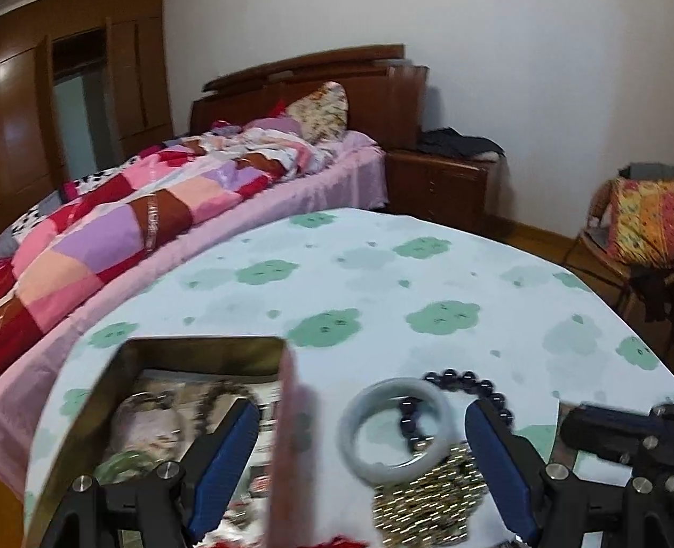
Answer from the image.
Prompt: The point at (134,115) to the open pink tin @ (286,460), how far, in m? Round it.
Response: 3.5 meters

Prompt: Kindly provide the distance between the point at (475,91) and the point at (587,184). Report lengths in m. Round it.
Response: 0.8 meters

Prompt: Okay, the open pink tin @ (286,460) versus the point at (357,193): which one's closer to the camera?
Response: the open pink tin @ (286,460)

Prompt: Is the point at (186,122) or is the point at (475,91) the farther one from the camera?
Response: the point at (186,122)

